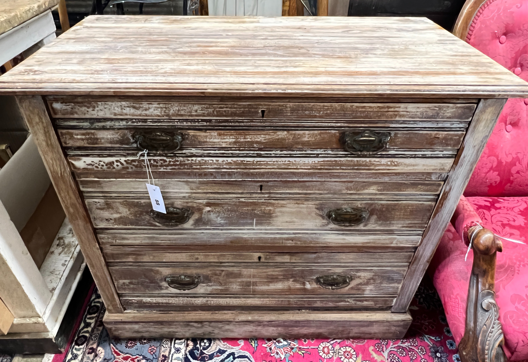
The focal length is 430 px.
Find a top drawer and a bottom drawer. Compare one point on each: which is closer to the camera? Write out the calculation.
Top drawer: pixel (260, 110), depth ≈ 85.7 cm
Bottom drawer: pixel (255, 286), depth ≈ 116.7 cm
Compare the depths: 85.7 < 116.7
Closer to the camera: top drawer
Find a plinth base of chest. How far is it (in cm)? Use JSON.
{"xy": [259, 325], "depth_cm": 124.3}
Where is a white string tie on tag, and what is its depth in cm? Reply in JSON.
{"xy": [153, 187], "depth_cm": 94.7}
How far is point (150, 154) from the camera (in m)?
0.908
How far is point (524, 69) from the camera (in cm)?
117.6
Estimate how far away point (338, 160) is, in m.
0.923
